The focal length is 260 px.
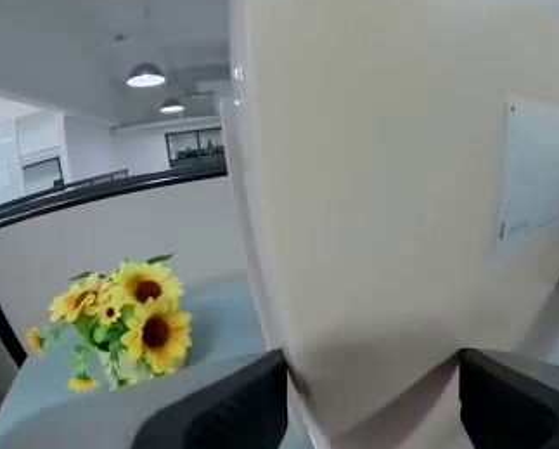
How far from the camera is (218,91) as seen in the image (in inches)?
241.28

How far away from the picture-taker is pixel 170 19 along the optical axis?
12.473 feet

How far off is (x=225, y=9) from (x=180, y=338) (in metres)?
5.17

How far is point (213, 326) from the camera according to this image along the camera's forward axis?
476mm

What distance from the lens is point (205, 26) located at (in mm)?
4269

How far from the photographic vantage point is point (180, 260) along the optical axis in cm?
63.5

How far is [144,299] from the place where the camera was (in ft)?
1.18

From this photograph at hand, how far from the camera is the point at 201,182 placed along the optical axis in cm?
60.3

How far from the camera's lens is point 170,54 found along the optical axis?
4.96m

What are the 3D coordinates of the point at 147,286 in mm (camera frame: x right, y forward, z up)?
(-183, 360, -83)

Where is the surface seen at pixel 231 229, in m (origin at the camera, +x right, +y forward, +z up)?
(-0.116, 0.649, -0.012)

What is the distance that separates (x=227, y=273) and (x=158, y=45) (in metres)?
5.63

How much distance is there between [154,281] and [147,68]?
399.0 cm

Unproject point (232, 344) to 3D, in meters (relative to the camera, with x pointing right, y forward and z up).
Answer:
(-0.083, 0.422, -0.193)

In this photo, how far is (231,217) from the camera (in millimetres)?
642
